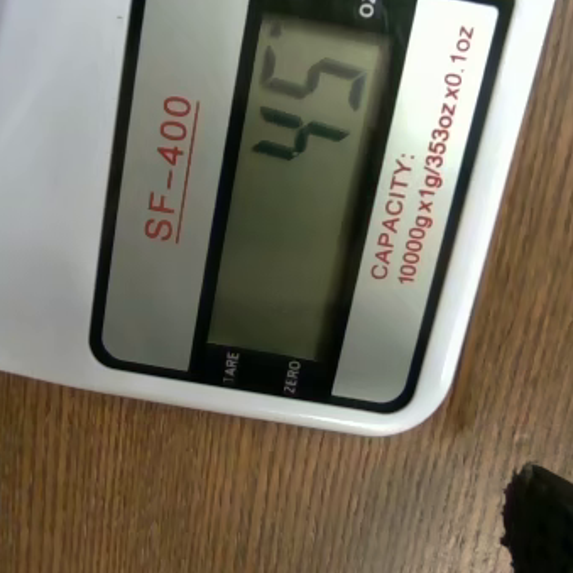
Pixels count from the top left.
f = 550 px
Prompt: Taking the scale at (144, 195) as the fixed target, in which direction, right or left, must the display at (320, 61) travel within the frame?
Response: left

Prompt: If the robot picked up the display at (320, 61) and carried it over to the scale at (144, 195), would it move up or down in the image?
Response: down

Prompt: Looking at the gripper camera image, is the display at (320, 61) narrower than 3 cm? Answer yes or no.
Response: yes

